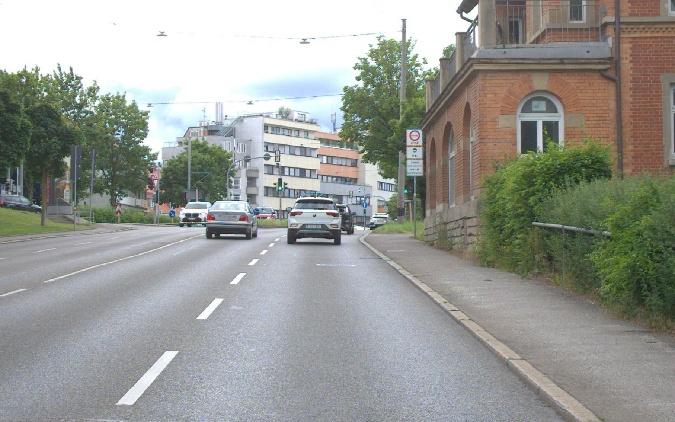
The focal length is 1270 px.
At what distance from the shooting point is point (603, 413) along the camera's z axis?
872 centimetres

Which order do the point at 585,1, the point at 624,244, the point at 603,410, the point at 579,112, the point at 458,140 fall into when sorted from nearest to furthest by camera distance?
the point at 603,410 → the point at 624,244 → the point at 579,112 → the point at 585,1 → the point at 458,140

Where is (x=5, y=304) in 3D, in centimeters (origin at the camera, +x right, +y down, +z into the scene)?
(-437, 123, 1678)

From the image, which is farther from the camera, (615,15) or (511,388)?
(615,15)

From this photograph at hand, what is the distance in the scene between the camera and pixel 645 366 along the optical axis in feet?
36.3

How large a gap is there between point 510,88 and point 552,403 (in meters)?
19.7

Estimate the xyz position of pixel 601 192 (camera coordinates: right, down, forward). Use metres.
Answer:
(3.76, -0.25, 18.20)

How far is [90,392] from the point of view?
9557mm

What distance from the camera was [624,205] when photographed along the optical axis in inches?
643

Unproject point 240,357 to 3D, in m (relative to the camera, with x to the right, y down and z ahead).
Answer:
(-0.91, 1.36, 11.97)

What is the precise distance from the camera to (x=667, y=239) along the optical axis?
45.7ft

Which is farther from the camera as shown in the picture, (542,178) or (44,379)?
(542,178)

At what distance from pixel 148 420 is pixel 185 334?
5.10 m

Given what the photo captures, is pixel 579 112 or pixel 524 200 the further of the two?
pixel 579 112

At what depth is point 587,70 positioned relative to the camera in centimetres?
2850

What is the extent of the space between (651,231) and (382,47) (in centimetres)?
6292

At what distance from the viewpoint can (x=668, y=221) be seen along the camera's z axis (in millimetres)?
13716

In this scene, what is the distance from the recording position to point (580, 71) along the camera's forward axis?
28.5 meters

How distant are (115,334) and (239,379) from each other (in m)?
3.46

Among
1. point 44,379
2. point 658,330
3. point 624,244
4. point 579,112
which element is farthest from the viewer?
point 579,112

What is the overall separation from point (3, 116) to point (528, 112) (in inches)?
1242

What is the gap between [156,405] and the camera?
9.08 meters

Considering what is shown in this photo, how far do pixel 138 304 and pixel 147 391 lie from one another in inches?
288
